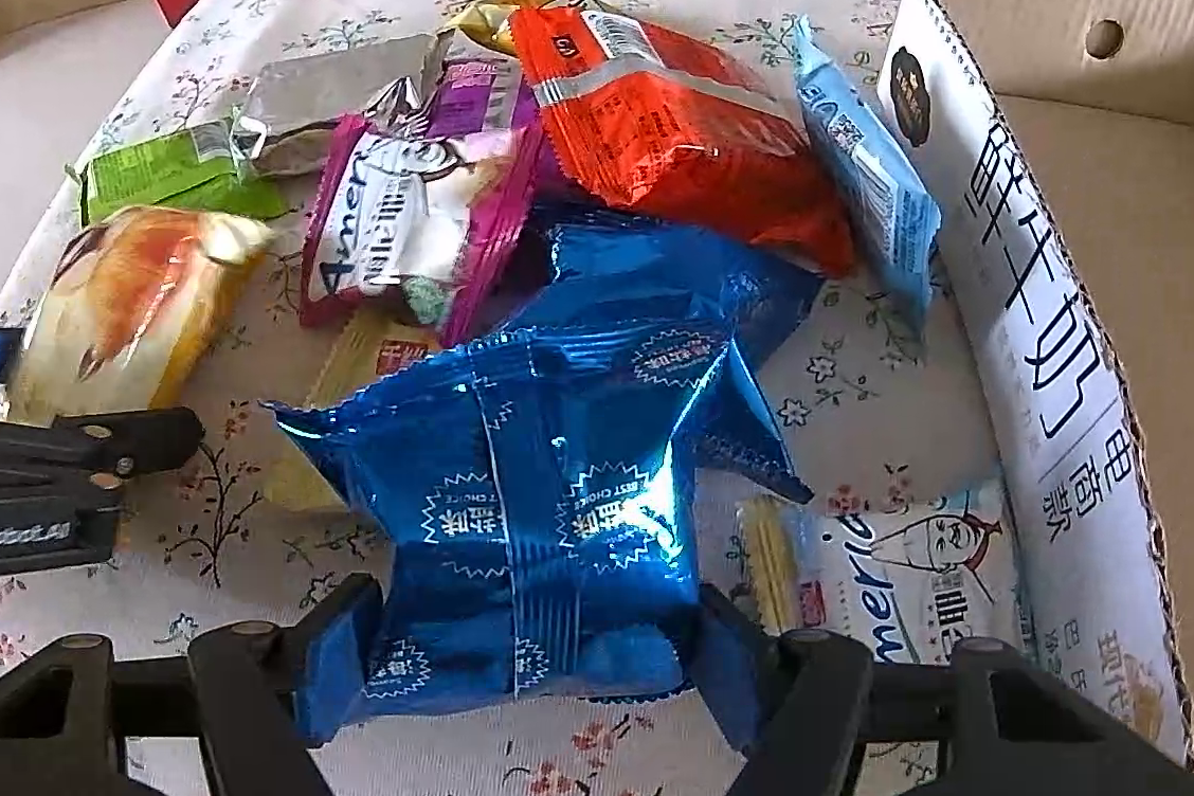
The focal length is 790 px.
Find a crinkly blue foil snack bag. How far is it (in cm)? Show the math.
Location: (527, 465)
Opposite edges: (499, 334), (550, 691)
Size in pixels = sqrt((550 - 499)**2 + (691 - 334)**2) = 361 px
True size ~ 6.0 cm
Distance from the camera = focal length * true size / size in pixels = 790 * 6.0 / 361 = 13.1 cm
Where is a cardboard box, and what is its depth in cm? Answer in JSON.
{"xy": [1174, 273], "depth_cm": 21.5}
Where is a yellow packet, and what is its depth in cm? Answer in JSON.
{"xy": [374, 345], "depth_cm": 22.4}
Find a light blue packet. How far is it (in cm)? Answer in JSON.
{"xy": [898, 216], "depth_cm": 18.2}
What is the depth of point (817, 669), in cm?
8.3
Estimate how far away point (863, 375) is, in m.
0.22
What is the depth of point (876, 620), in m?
0.17
